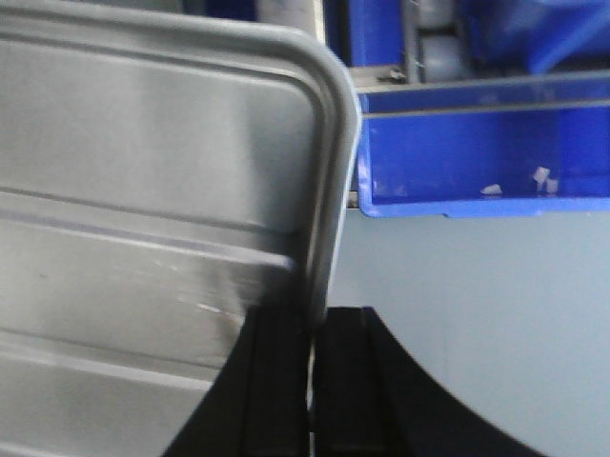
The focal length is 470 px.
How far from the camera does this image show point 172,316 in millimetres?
135

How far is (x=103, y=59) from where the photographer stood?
11.6 centimetres

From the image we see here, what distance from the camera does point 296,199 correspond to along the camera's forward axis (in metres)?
0.122

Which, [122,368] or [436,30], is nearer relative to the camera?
[122,368]

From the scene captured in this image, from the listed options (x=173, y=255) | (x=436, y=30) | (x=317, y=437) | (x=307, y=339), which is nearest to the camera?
(x=317, y=437)

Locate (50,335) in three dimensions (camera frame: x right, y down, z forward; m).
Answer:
(-0.076, 0.038, 0.141)

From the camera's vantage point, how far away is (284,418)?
73 mm

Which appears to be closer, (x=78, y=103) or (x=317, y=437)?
(x=317, y=437)

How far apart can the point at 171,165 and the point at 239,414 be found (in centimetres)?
7.0

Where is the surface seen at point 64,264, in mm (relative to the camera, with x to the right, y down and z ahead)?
(-68, 15, 134)

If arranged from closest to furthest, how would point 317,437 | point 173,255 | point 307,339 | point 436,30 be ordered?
point 317,437
point 307,339
point 173,255
point 436,30

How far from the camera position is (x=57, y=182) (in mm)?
127

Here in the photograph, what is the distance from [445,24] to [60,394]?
276 millimetres

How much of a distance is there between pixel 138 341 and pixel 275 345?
0.064 m

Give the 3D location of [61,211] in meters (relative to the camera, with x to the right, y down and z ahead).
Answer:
(-0.067, 0.000, 0.129)

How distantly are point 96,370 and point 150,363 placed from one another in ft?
0.058

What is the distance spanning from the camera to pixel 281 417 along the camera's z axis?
7.3cm

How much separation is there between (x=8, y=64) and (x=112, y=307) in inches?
2.75

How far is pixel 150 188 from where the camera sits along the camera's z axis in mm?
125

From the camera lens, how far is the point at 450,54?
287 mm

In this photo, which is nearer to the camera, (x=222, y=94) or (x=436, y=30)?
(x=222, y=94)

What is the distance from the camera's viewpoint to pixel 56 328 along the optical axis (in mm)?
140

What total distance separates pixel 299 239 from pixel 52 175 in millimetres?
68
